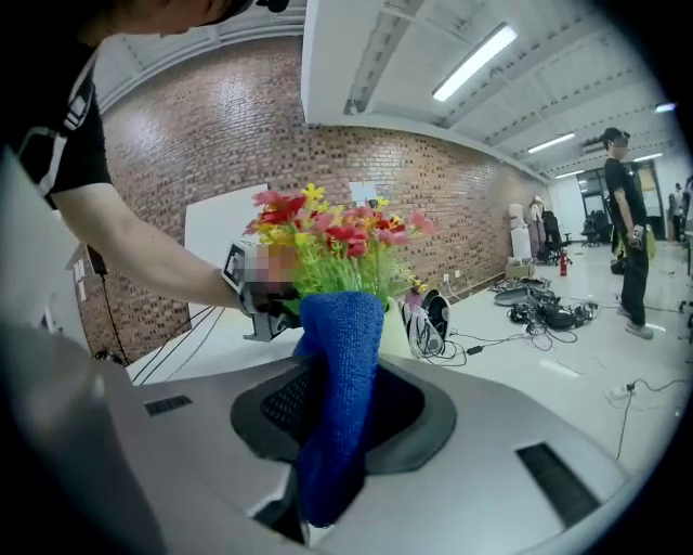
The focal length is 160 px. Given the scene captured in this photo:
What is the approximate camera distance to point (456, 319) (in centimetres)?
162.4

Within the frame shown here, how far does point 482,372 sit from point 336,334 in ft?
4.514

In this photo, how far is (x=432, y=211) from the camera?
1896 mm

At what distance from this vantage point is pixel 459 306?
6.232 ft

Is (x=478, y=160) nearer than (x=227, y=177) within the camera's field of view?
No

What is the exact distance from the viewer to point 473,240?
2103 mm

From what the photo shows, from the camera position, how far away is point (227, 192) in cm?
133.2

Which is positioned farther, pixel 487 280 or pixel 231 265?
pixel 487 280

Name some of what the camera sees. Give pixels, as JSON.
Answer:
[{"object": "pot", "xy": [396, 331]}, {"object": "cloth", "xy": [340, 381]}]

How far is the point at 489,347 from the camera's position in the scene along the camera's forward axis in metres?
1.007

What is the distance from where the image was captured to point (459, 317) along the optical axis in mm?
1642

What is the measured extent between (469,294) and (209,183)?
3.568 metres

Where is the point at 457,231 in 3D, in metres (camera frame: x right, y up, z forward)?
(1.536, 0.591, 2.012)

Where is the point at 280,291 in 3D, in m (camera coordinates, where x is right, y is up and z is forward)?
(-0.095, -0.025, 0.222)

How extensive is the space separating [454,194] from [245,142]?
2.747 m

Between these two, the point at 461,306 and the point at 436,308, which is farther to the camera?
the point at 461,306

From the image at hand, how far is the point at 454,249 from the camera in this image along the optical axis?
2.005 m

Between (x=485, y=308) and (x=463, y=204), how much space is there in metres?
1.514
